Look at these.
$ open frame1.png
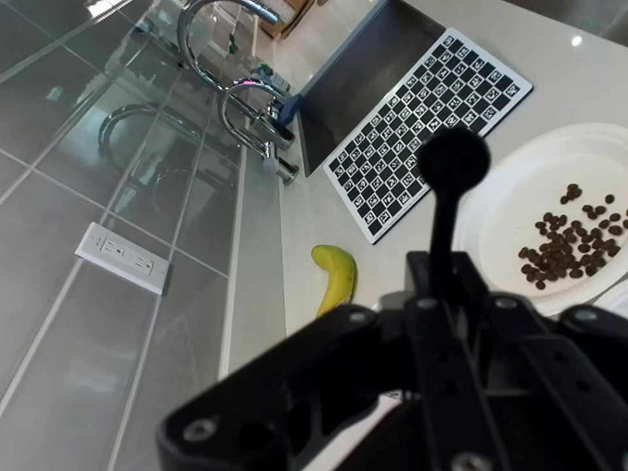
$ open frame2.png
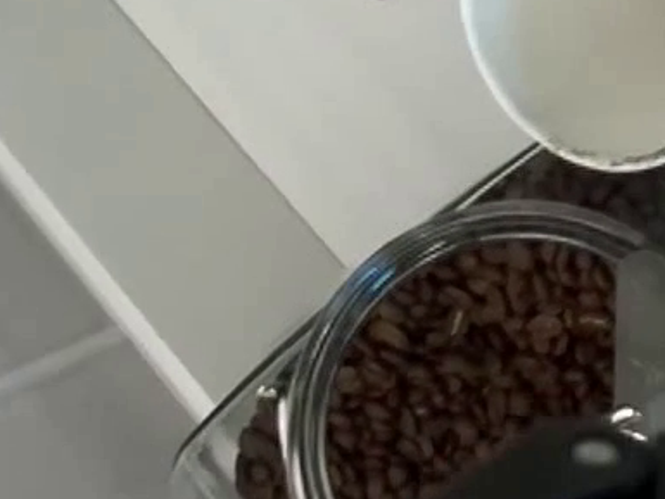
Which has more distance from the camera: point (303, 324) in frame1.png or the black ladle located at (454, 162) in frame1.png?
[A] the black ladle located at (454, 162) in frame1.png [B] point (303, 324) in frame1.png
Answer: B
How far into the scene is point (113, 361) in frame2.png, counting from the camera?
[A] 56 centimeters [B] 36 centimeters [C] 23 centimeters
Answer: A
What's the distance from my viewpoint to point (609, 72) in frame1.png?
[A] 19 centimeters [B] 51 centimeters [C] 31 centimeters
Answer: B
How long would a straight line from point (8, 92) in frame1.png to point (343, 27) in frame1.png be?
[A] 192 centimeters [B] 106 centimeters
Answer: B
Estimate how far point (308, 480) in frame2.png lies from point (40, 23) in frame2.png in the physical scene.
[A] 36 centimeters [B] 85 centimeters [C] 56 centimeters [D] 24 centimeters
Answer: A
